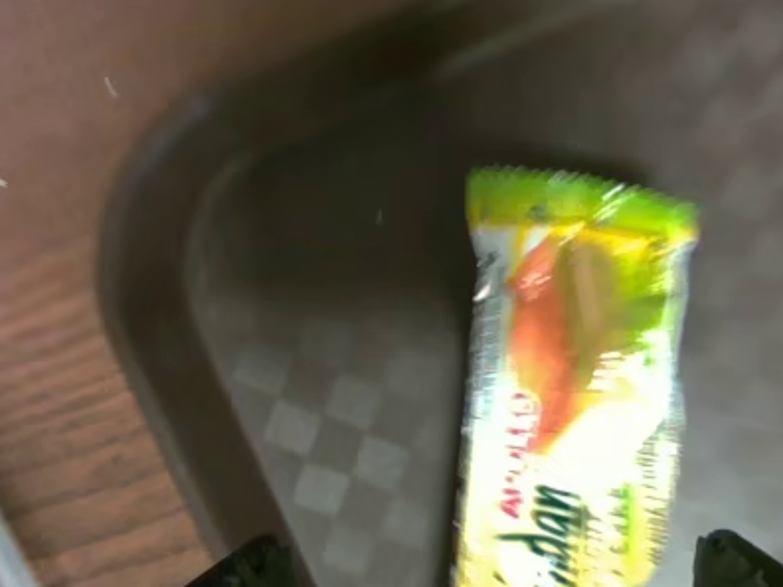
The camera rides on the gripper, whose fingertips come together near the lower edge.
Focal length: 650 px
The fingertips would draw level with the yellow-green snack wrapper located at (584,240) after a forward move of 7.1 cm.
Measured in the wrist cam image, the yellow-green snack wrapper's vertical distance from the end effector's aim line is 2.8 cm up.
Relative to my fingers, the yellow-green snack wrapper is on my right.
